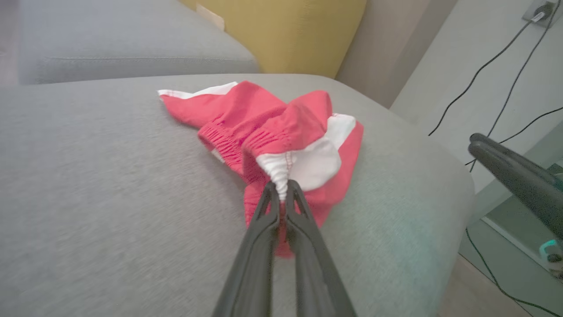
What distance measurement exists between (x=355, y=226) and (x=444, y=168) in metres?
0.31

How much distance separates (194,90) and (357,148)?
24.9 cm

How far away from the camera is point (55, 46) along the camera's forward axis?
387 mm

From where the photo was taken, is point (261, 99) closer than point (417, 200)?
Yes

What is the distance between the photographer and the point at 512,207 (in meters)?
0.63

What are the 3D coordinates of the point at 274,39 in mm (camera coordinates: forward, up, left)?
(679, 409, 24)

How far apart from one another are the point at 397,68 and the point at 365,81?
119mm

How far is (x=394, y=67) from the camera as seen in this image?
0.76 meters

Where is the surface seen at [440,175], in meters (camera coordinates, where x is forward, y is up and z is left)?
(0.382, -0.014, -0.289)

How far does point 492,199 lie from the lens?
0.67 metres

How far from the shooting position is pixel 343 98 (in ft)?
1.62

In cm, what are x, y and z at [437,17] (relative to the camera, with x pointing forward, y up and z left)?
(72.3, 52.9, -55.0)

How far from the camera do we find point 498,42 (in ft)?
2.30

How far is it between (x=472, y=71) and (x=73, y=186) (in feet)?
3.73

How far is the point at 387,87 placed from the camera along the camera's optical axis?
84.2cm

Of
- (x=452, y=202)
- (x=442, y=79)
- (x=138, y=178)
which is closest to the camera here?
(x=138, y=178)

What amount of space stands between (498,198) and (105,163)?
970 millimetres

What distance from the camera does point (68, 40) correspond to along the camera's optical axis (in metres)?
0.40

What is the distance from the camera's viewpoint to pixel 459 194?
36.4cm

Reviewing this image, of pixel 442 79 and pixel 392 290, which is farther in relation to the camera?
pixel 442 79

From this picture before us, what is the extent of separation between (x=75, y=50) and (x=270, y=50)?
0.50 meters

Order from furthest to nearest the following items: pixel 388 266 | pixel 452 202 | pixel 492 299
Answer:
pixel 492 299, pixel 452 202, pixel 388 266

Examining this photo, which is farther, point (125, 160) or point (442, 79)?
point (442, 79)
